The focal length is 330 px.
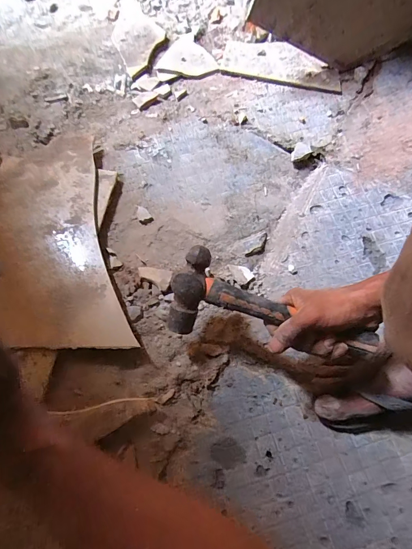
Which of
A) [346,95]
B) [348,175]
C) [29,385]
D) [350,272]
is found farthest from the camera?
[346,95]

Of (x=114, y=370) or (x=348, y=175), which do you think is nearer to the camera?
(x=114, y=370)

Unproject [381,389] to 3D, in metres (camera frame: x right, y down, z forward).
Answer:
(0.231, 0.153, 0.440)

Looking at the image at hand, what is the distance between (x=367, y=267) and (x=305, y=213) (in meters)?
0.14

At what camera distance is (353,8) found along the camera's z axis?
2.175 ft

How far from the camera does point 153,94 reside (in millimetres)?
696

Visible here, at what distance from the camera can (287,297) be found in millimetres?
424

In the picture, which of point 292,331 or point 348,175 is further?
point 348,175

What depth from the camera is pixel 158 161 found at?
0.64 metres

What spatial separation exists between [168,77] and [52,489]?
2.492 feet

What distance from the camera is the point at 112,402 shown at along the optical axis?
0.44 m

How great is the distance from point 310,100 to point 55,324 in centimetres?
64.9

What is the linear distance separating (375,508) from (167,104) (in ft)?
2.51

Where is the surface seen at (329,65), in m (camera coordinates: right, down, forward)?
(0.257, -0.435, 0.720)

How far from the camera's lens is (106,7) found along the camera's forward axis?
32.00 inches

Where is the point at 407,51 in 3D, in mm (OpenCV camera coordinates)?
(443, -490, 760)

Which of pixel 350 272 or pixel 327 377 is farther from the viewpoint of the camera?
pixel 350 272

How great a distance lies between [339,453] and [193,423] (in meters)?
0.21

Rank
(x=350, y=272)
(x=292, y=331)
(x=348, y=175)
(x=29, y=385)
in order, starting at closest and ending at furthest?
(x=292, y=331) → (x=29, y=385) → (x=350, y=272) → (x=348, y=175)

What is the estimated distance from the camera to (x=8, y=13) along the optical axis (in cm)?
80.1

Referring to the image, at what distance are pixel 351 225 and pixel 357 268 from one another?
0.268ft

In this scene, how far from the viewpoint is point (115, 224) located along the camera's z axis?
0.58 m

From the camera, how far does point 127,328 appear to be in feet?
1.57
